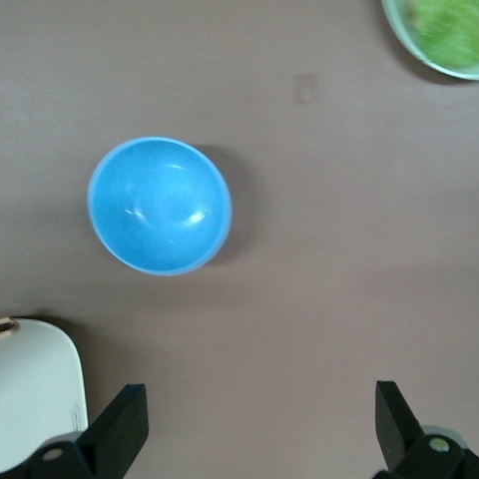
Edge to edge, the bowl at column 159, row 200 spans 137 mm.
